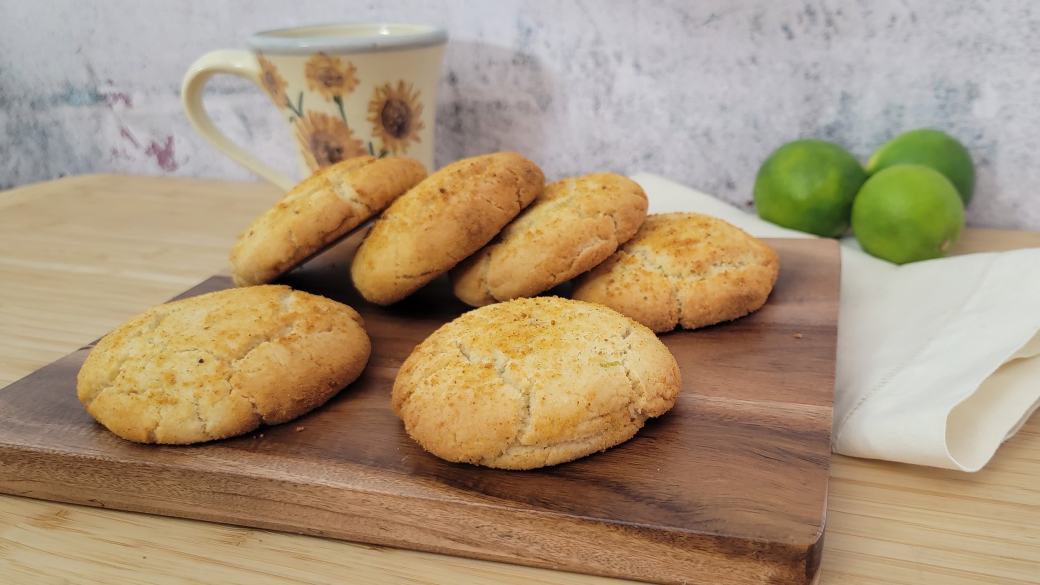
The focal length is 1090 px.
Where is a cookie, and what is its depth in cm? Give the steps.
Pixel: (221, 364)
Opposite edges: (78, 394), (367, 335)
Apparent span = √((367 − 78)² + (394 − 335)²) = 295 px
Real span ≈ 9.8 cm
Distance = focal length × real span / apparent span = 1090 × 9.8 / 295 = 36.2 cm
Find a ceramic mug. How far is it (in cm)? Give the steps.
Pixel: (333, 91)
Opposite edges: (181, 97), (435, 86)
Apparent span = √((435 − 181)² + (97 − 86)²) = 254 px
Real span ≈ 11.8 cm
Distance = focal length × real span / apparent span = 1090 × 11.8 / 254 = 50.6 cm
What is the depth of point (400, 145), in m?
0.524
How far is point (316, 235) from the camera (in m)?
0.397
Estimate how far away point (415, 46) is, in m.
0.498
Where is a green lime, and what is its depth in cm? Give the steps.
Pixel: (808, 187)
Opposite edges: (755, 190), (862, 183)
Apparent span = √((862 − 755)² + (190 − 183)²) = 107 px
Real span ≈ 4.9 cm
Distance = focal length × real span / apparent span = 1090 × 4.9 / 107 = 49.9 cm
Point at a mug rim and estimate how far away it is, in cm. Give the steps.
Pixel: (349, 43)
Opposite edges: (248, 43), (446, 34)
Apparent span = √((446 − 248)² + (43 − 34)²) = 198 px
Real span ≈ 8.9 cm
Distance = focal length × real span / apparent span = 1090 × 8.9 / 198 = 49.0 cm
